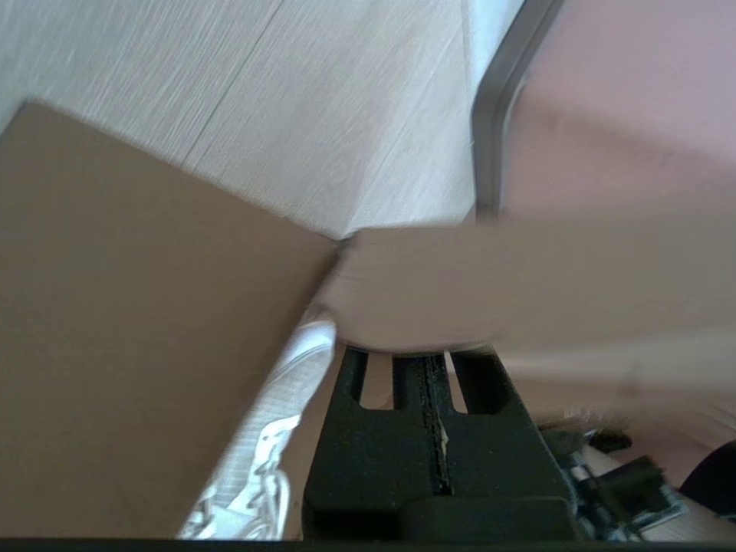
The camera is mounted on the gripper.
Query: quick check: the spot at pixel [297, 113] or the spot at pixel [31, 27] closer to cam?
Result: The spot at pixel [31, 27]
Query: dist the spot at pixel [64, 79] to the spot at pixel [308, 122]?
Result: 17.0 centimetres
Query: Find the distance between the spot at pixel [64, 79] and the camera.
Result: 17.7 centimetres
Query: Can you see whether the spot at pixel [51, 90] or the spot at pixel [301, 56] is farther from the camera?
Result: The spot at pixel [301, 56]
